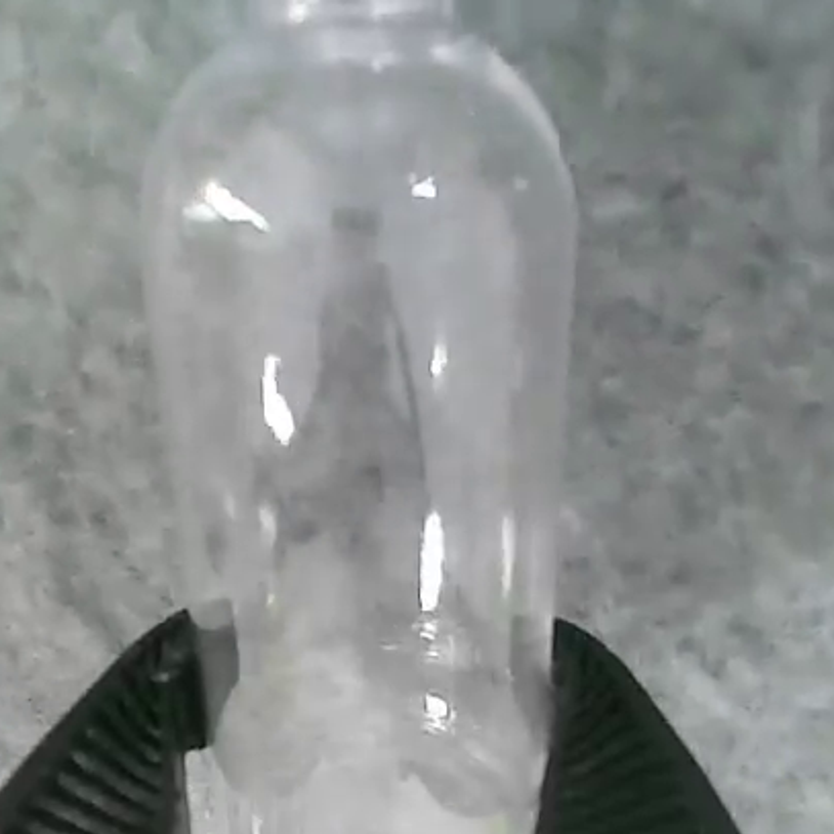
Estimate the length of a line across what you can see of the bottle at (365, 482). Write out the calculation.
Actual size: about 5.5 cm
Endpoints: (175, 482), (558, 482)
Size in the image = 558 - 175 = 383 px
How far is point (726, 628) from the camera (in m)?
0.13
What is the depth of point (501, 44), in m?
0.10
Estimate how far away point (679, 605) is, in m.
0.13
